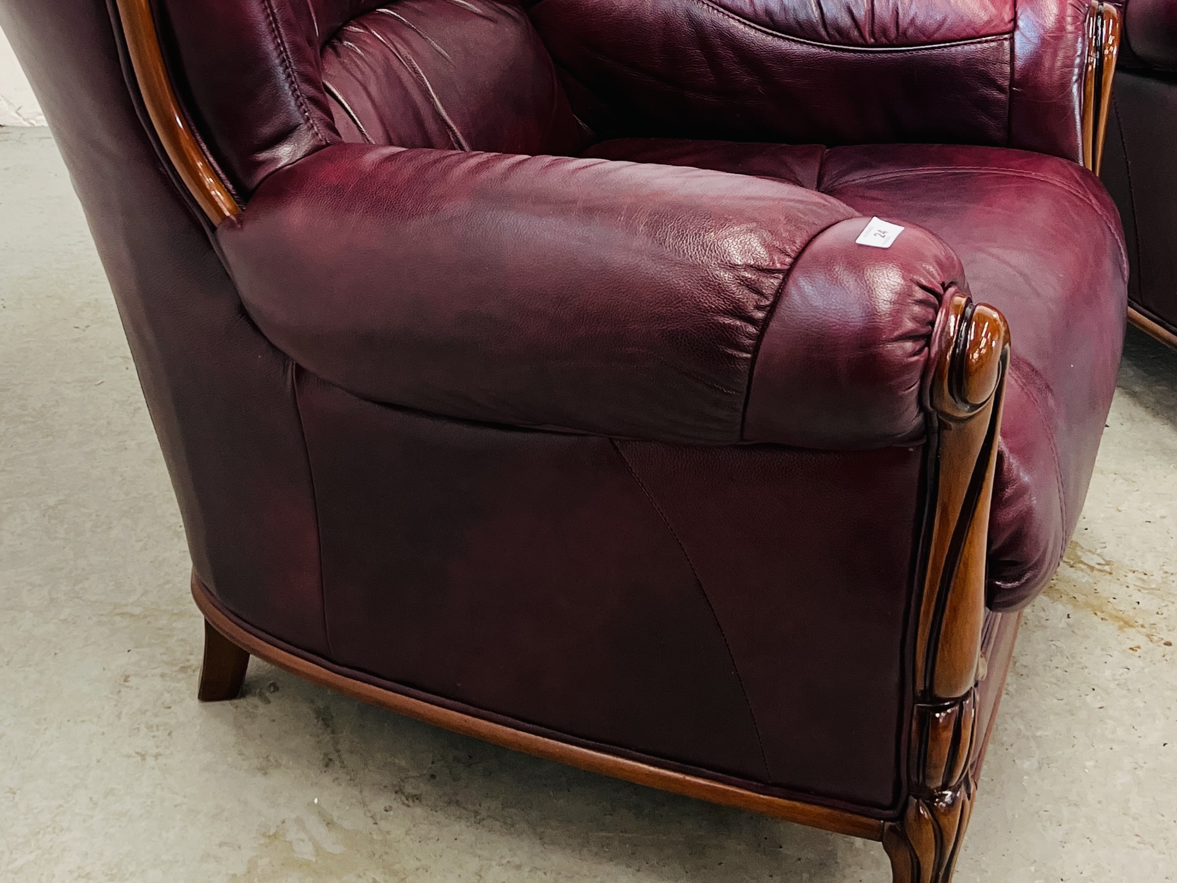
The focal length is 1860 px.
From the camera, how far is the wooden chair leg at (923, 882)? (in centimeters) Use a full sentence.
From where the picture was taken, the wooden chair leg at (923, 882) is about 137.9 centimeters away.
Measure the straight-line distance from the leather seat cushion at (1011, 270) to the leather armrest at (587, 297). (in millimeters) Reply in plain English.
Straight-line distance, the leather seat cushion at (1011, 270) to the leather armrest at (587, 297): 434 millimeters.
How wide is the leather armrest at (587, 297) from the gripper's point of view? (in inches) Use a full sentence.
The real width of the leather armrest at (587, 297) is roughly 7.1 inches.
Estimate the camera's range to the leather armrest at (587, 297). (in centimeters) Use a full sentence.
From the viewpoint of this photo, the leather armrest at (587, 297) is 125.9 centimeters away.
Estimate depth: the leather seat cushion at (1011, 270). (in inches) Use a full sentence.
The depth of the leather seat cushion at (1011, 270) is 59.5 inches.
